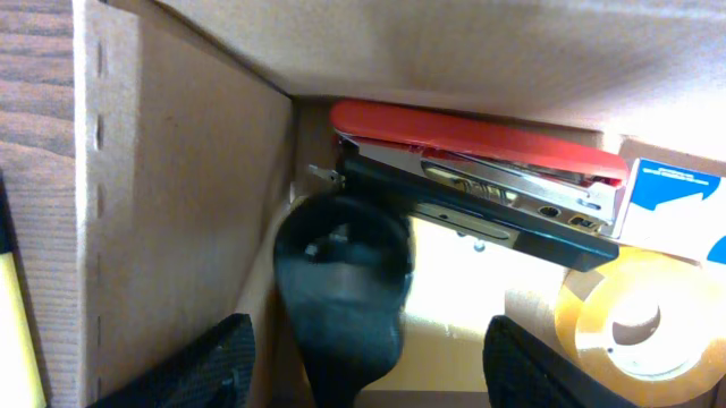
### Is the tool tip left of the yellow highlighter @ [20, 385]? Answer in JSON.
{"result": false}

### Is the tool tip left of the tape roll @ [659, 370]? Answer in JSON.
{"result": true}

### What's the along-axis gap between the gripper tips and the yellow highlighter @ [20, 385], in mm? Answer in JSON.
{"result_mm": 38}

